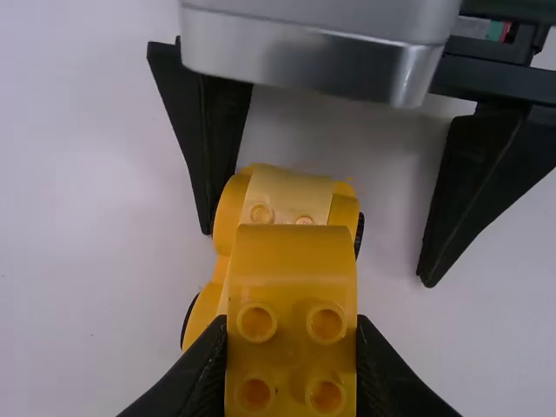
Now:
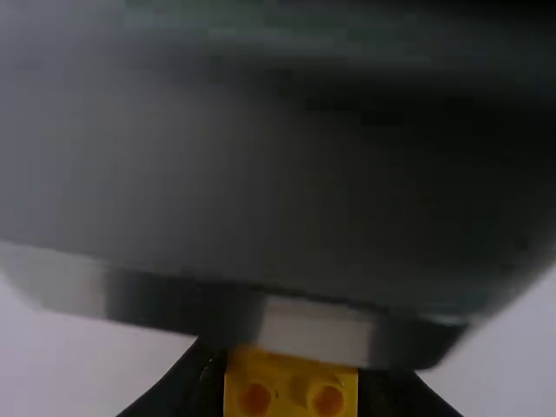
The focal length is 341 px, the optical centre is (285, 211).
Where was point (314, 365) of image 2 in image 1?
moved
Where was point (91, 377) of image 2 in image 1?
[111, 353]
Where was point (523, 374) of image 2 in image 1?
[497, 345]
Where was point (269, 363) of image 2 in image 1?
moved
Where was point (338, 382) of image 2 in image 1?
moved
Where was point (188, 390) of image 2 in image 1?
on the gripper
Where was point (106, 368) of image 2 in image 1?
[125, 344]
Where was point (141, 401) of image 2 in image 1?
on the gripper
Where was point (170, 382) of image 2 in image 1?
on the gripper
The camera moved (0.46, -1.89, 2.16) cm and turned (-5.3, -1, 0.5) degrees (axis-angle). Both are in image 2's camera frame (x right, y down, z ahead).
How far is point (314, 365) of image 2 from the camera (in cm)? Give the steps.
Match in image 1: it moved, so can't triangulate
Depth by eye: about 8.3 cm
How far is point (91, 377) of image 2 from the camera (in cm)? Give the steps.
Match in image 1: (111, 353)
Lens distortion: small
Without the rotation = (111, 353) rotated by (5.3, 1, -0.5) degrees = (125, 318)
Disparity in y = 318 - 377 = -59 px
Pixels from centre = 318 - 211 = 107 px
Depth = (focal length * move down - pixels from centre * move ahead) / disparity = (341 * (-1.89) - 107 * 2.16) / (-59) = (-644.49 - 231.12) / (-59) = -875.61 / (-59) = 14.8 cm
